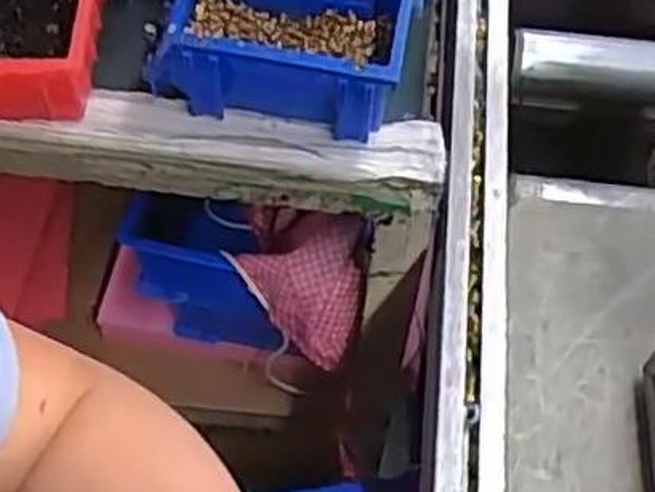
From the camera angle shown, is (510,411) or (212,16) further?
(212,16)

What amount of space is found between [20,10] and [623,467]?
1.590 feet

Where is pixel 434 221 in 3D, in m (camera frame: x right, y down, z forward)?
(0.071, -0.016, 0.608)

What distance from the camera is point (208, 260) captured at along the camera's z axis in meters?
0.759

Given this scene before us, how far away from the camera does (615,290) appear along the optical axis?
0.585 m

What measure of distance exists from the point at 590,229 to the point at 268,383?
395mm

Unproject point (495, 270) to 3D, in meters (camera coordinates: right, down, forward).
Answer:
(0.108, 0.016, 0.593)

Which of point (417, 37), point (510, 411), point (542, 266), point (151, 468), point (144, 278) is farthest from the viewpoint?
point (144, 278)

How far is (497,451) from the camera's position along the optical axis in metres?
0.521

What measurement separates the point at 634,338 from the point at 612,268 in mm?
51

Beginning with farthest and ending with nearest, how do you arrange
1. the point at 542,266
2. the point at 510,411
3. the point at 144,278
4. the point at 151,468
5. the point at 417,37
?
1. the point at 144,278
2. the point at 417,37
3. the point at 542,266
4. the point at 510,411
5. the point at 151,468

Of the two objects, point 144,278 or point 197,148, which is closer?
point 197,148

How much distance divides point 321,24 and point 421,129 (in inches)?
3.91

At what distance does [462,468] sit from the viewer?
515mm

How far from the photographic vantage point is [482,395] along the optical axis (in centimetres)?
54.4

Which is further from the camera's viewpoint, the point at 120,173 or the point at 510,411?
the point at 120,173

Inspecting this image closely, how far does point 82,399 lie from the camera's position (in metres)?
0.361

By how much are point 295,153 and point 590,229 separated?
200 millimetres

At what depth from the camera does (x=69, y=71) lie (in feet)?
1.839

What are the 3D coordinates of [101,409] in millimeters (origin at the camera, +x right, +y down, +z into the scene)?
(-88, 63, 360)

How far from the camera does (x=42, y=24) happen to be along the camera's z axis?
63.3cm

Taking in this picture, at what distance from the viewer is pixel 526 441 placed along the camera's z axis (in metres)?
0.522

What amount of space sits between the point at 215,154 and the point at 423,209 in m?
0.139
